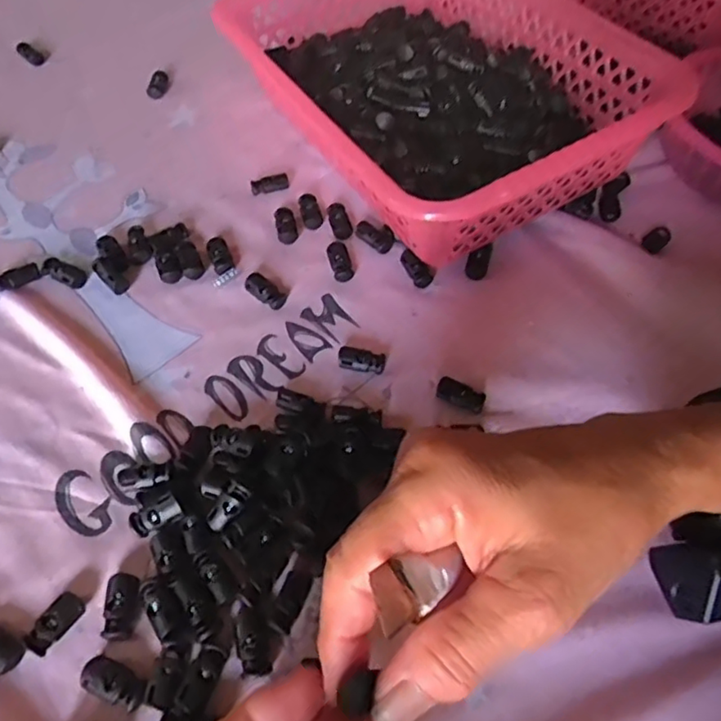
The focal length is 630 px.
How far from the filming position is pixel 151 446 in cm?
33.2

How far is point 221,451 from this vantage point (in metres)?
0.327

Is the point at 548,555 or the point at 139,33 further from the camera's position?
the point at 139,33

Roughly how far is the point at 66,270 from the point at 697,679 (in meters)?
0.409

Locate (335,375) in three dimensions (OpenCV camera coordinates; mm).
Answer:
(-15, 9, 368)

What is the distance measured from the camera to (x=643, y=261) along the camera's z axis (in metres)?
0.417

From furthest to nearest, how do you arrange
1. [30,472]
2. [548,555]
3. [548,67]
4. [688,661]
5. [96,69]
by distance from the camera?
[96,69] → [548,67] → [30,472] → [688,661] → [548,555]

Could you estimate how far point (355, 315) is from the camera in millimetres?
395

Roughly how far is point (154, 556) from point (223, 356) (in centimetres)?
12.2

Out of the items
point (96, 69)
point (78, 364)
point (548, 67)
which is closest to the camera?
point (78, 364)

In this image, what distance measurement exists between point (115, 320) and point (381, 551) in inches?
10.32

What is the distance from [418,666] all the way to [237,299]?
0.859 feet

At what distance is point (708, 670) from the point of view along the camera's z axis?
28.5cm

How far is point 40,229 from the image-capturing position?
1.396 feet

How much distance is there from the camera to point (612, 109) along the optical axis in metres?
0.428

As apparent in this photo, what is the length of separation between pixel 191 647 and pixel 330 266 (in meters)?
0.238

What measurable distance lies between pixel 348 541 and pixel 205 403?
0.178 m

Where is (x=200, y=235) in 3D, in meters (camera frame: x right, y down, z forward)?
(-0.108, -0.084, 0.425)

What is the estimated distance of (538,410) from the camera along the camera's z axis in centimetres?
36.2

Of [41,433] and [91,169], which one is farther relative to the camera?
[91,169]

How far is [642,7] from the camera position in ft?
1.828

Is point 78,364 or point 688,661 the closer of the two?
point 688,661

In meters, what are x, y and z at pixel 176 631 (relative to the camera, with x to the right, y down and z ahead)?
(-0.081, 0.119, 0.277)
